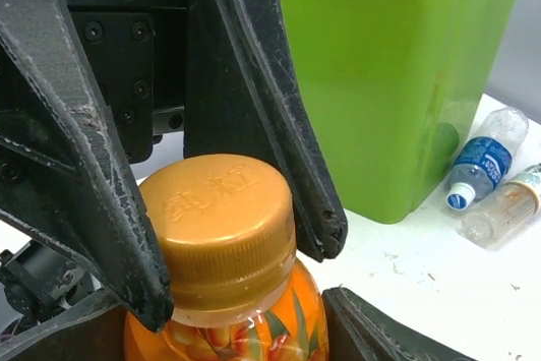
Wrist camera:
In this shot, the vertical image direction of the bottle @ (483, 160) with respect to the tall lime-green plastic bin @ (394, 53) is down.
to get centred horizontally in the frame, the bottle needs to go left.
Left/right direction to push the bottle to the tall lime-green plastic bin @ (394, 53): left.
